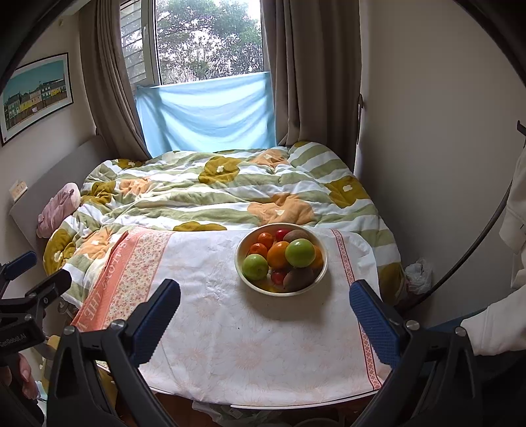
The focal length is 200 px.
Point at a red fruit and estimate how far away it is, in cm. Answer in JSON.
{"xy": [281, 234], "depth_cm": 47.8}
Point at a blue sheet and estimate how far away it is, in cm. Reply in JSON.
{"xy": [206, 115], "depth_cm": 139.5}
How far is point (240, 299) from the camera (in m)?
0.39
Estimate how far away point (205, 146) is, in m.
1.55
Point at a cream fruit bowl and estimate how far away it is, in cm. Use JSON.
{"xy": [315, 279], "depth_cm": 38.5}
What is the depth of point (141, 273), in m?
0.43
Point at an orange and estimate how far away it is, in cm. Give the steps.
Position in the image: (278, 253)
Edges: (277, 269), (278, 242)
Apparent size = sqrt((278 - 277)**2 + (269 - 242)**2) = 27 px
Actual size ~ 5.6 cm
Depth = focal length * actual size / apparent size = 200 * 5.6 / 27 = 41.5 cm
